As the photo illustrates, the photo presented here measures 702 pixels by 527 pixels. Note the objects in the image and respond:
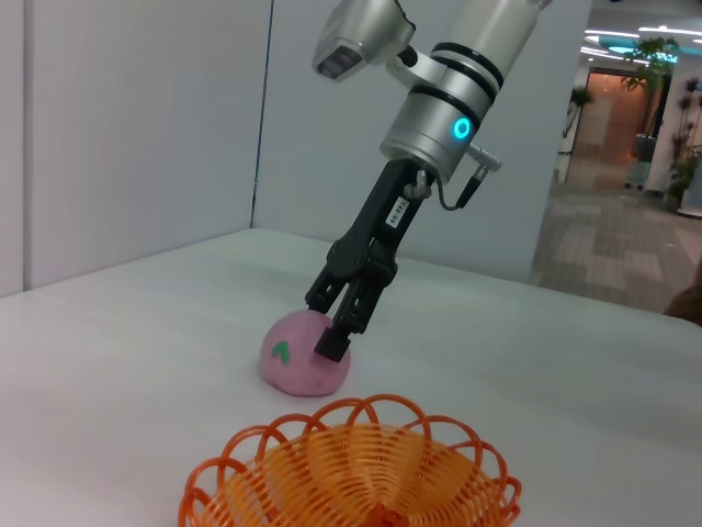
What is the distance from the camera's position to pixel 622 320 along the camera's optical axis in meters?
0.70

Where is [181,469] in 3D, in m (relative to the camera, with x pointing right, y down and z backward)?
(-0.083, 0.104, -0.346)

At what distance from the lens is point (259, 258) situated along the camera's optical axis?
0.75 metres

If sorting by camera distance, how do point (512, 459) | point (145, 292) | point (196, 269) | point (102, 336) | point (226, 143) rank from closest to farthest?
point (512, 459) → point (102, 336) → point (145, 292) → point (196, 269) → point (226, 143)

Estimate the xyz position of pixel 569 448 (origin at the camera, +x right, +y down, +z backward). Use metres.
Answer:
(0.141, 0.113, -0.419)

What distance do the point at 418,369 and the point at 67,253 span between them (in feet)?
1.06

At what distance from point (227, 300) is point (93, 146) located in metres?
0.18

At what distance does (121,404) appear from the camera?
0.40 metres

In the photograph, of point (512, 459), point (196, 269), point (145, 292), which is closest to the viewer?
point (512, 459)

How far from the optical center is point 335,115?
0.82m

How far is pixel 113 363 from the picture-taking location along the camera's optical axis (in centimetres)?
45.2

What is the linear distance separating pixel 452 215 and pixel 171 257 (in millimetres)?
332

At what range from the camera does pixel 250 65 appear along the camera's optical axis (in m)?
0.79

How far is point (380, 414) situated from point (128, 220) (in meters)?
0.35

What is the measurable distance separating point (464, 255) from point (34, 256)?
477 millimetres

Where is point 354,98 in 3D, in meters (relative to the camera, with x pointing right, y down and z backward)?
(0.014, -0.203, -0.807)

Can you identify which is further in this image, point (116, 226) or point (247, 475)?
point (116, 226)

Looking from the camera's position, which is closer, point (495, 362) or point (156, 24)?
point (495, 362)

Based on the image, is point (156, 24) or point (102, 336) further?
point (156, 24)

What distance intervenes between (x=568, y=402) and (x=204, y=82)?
48.8cm

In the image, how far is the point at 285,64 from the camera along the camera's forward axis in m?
0.82

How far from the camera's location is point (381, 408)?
0.44 meters

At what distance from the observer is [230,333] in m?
0.53
